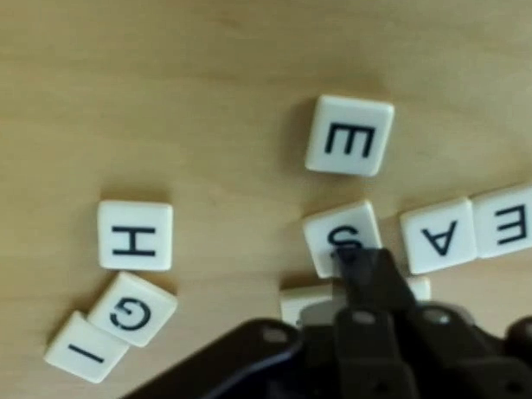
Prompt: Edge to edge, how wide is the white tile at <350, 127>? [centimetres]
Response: 1.9

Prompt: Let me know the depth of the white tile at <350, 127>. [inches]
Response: 6.0

